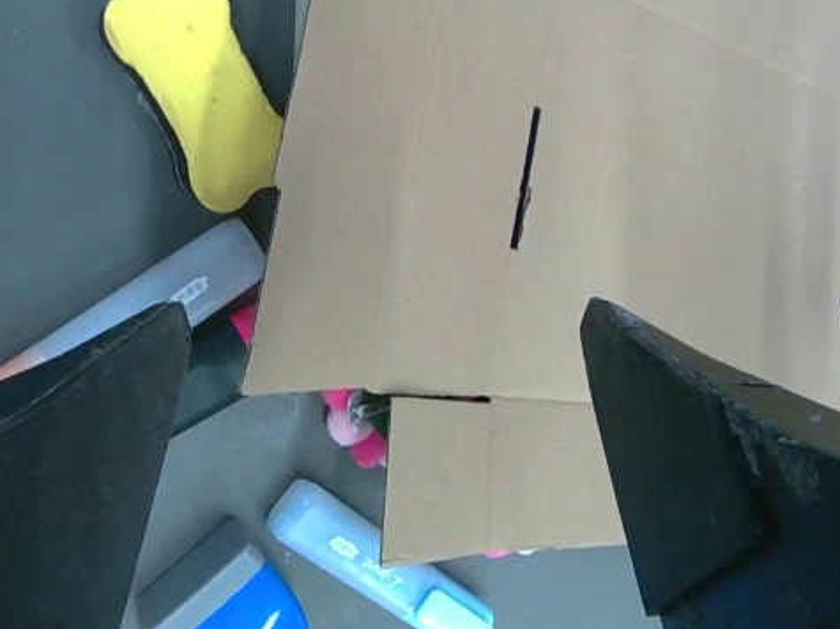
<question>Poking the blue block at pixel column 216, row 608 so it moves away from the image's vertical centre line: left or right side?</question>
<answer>Right.</answer>
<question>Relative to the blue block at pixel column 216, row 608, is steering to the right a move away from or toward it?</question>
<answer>Away from.</answer>
